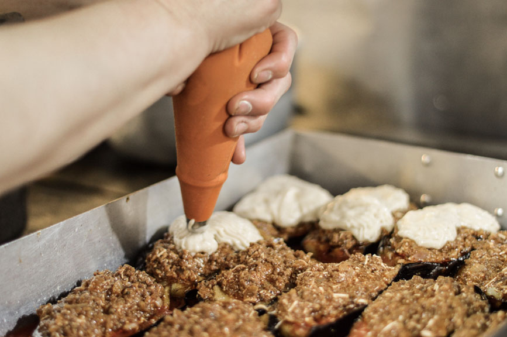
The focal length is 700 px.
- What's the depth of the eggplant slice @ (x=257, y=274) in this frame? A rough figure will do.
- 42 centimetres
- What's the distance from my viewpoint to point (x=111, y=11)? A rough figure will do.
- 32 centimetres
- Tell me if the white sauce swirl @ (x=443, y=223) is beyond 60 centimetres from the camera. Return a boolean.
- false
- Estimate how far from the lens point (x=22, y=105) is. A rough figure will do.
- 30 centimetres
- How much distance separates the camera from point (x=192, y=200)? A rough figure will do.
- 41 centimetres
